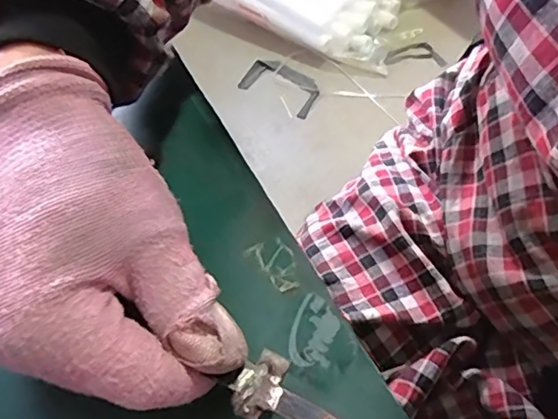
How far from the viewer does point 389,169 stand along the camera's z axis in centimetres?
41.8

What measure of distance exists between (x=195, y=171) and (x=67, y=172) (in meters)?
0.112

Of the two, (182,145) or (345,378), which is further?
(182,145)

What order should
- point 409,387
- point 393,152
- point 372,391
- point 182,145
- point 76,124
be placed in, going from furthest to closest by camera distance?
point 393,152 > point 409,387 > point 182,145 > point 372,391 > point 76,124

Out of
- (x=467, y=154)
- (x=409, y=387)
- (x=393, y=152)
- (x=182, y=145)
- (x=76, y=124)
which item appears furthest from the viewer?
(x=393, y=152)

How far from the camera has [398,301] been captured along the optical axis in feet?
1.161

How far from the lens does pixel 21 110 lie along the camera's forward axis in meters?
0.183

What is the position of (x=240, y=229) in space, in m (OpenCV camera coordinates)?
(-0.018, 0.009, 0.260)

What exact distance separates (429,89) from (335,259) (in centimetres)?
15.8

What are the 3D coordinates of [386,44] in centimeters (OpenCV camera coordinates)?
(28.5, -43.5, 139.3)

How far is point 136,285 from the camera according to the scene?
0.188m

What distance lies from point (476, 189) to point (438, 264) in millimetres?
58

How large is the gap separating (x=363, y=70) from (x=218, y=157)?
111.9 centimetres

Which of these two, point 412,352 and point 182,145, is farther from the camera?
point 412,352

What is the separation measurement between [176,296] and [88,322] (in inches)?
1.18

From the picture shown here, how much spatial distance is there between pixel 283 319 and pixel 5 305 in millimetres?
107

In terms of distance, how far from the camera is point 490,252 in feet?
1.097

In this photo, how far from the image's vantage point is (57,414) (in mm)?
217

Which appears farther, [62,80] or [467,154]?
[467,154]

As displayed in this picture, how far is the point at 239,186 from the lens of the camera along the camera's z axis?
278 mm

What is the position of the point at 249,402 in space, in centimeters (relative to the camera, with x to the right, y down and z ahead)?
(-1.0, 6.6, 19.0)

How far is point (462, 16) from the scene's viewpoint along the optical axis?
147.6 cm

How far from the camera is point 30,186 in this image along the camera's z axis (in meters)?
0.173
